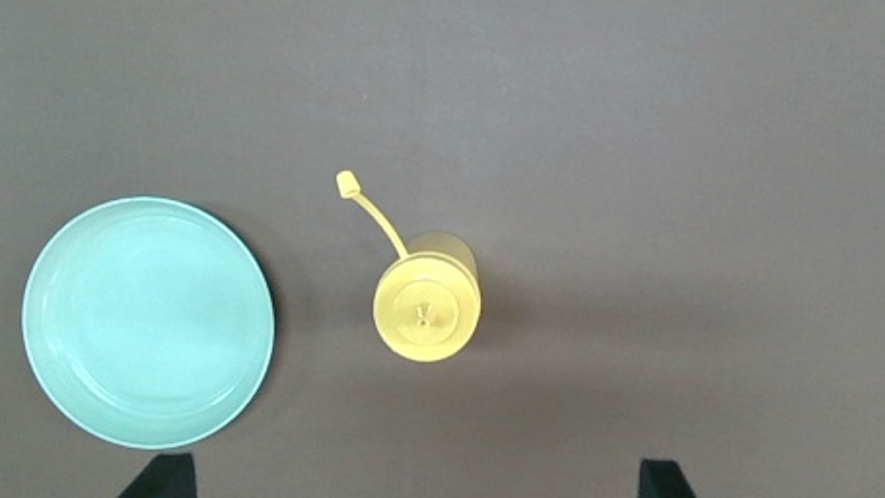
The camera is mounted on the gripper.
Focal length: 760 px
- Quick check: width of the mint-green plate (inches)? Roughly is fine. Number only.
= 8
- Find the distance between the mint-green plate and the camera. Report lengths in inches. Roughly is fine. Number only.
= 23
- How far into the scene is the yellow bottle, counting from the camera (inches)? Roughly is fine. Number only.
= 17
